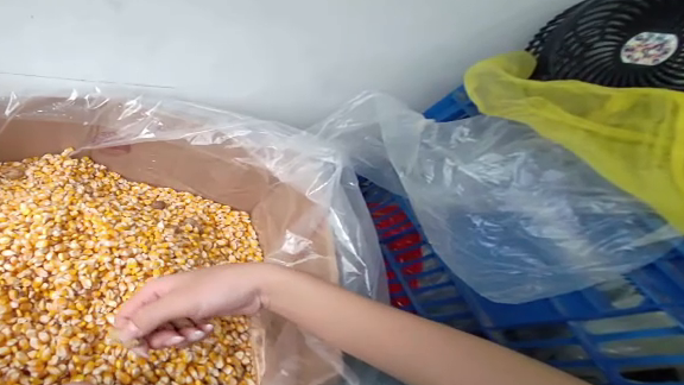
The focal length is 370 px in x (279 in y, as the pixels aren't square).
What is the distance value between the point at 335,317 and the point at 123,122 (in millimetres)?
313

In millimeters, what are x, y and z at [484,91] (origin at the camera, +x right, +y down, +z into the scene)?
(98, -107, 402)

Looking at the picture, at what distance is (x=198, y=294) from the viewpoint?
0.728 feet

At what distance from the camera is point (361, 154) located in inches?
15.53

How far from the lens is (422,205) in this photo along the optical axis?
368 mm

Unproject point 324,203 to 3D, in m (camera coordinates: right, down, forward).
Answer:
(-0.014, 0.012, 0.358)

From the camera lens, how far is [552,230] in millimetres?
379

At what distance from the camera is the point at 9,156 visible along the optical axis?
0.34 meters

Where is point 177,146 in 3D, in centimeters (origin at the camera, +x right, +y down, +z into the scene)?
(-16.7, -7.2, 40.3)

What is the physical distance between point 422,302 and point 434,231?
191mm

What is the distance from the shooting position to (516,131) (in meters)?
0.42

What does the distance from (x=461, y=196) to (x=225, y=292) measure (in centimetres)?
23.7

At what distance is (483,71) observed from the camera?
40.9cm

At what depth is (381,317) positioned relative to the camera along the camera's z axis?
26.5 cm

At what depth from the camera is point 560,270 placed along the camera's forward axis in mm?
360

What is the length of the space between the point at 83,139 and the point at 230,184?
0.626 feet
